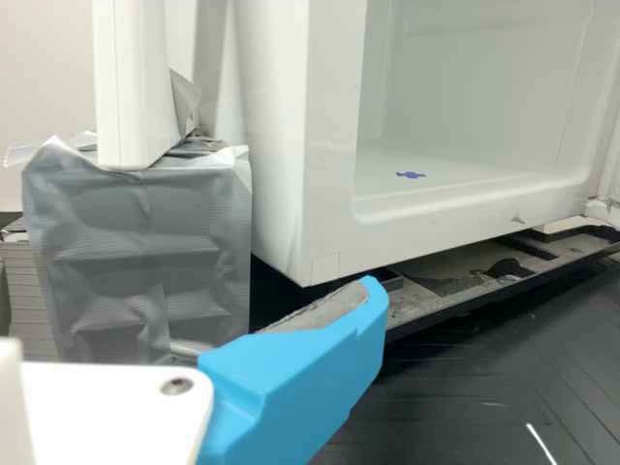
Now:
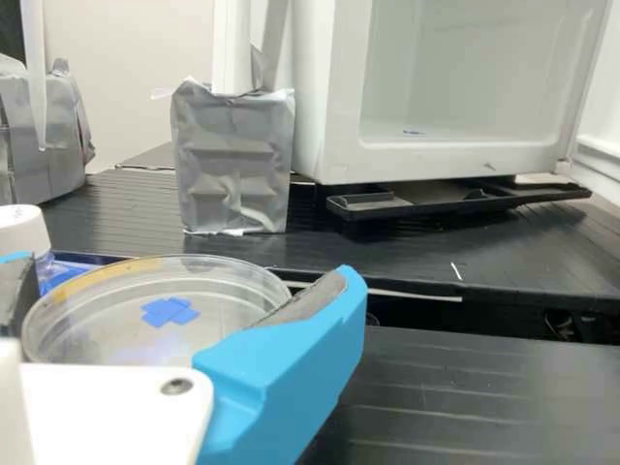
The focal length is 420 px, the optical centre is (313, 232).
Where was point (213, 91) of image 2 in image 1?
[101, 162]
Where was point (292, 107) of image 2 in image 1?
[246, 175]
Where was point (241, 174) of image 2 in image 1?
[167, 291]
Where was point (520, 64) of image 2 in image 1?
[533, 78]
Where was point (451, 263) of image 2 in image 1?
[528, 421]
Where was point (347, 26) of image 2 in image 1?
[330, 40]
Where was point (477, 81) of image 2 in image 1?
[473, 99]
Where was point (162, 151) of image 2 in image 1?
hidden
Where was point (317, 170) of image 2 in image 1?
[292, 266]
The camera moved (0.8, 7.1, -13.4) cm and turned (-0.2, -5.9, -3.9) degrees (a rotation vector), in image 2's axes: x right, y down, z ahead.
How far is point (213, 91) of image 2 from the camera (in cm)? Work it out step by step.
Match in image 1: (101, 162)
Lens distortion: small
Corrected for the turn = (101, 162) rotated by (0.2, 5.9, 3.9) degrees = (158, 151)
Disparity in y = 151 - 91 = 60 px
Pixels from centre = 151 - 232 = -81 px
Depth = (focal length · move down - pixels from centre · move ahead) / disparity = (420 · 7.1 - (-81) · (-13.4)) / 60 = (2982 - 1085.4) / 60 = 1896.6 / 60 = 31.6 cm
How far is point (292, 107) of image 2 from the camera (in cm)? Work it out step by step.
Match in image 1: (246, 175)
Lens distortion: small
Corrected for the turn = (246, 175) rotated by (0.2, 5.9, 3.9) degrees = (294, 171)
Disparity in y = 171 - 107 = 64 px
Pixels from centre = 171 - 232 = -61 px
Depth = (focal length · move down - pixels from centre · move ahead) / disparity = (420 · 7.1 - (-61) · (-13.4)) / 64 = (2982 - 817.4) / 64 = 2164.6 / 64 = 33.8 cm
